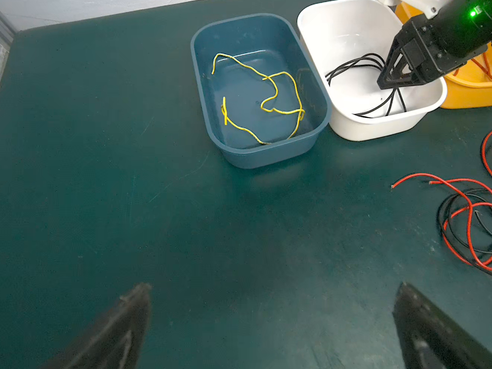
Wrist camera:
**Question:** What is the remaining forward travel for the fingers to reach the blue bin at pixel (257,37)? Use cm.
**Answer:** 42.6

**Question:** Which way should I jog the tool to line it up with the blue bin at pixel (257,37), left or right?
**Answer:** left

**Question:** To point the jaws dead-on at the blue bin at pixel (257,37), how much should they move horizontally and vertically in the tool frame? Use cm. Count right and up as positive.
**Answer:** (-1.5, 6.6)

